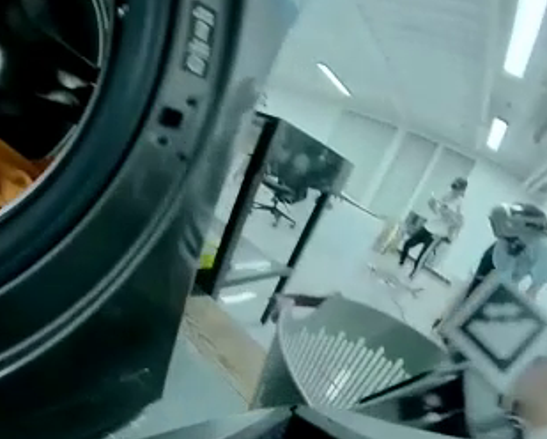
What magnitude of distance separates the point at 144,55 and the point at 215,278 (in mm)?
707

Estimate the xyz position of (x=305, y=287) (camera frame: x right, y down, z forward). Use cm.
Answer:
(23.6, 50.5, 193.2)

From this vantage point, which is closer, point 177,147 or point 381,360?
point 177,147

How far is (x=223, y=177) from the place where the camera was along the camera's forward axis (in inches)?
11.26

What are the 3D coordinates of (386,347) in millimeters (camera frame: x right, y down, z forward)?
(201, 221, 406)

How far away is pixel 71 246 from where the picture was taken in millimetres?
197

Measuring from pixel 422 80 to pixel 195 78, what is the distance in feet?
15.129

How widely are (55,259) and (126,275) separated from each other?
6.8cm

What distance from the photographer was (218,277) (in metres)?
0.812

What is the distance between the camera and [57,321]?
20.0cm

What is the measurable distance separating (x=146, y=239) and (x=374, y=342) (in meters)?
0.397

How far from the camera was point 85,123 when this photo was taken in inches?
7.12

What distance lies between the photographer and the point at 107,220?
0.697 ft

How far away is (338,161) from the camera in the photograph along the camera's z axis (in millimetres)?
953

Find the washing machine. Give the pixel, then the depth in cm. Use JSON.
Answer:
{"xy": [142, 183], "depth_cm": 22.3}

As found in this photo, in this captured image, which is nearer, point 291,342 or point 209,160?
point 209,160

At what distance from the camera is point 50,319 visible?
19.5cm

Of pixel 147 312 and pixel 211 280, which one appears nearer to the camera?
pixel 147 312
